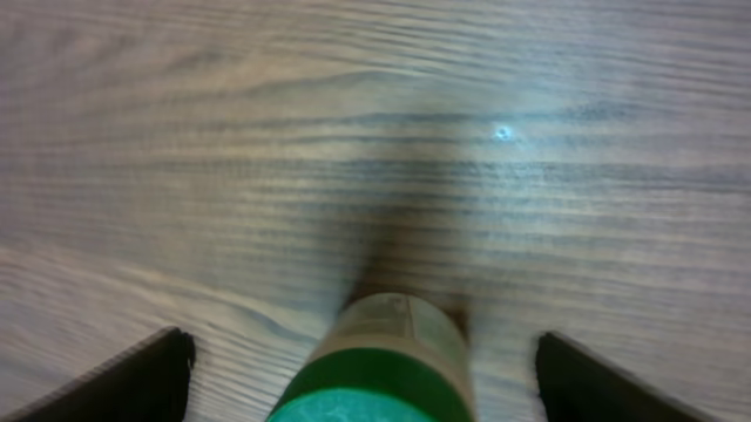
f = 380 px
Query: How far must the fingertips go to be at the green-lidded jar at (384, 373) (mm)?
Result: ~12 millimeters.
